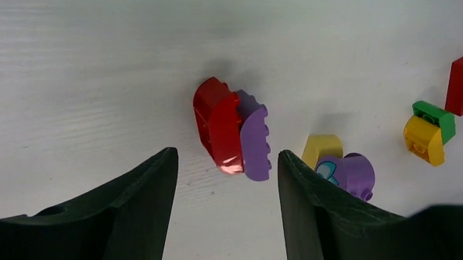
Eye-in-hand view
| fingers to the red lego located at [215, 122] forward along the gripper's axis | 35 millimeters. |
| range to the purple lego located at [256, 135] | 204 millimeters. |
| the purple lego located at [256, 135] left-right relation to gripper | Right. |
| L/R offset from the jaws to the red lego located at [215, 122] | Left: 8 millimeters. |
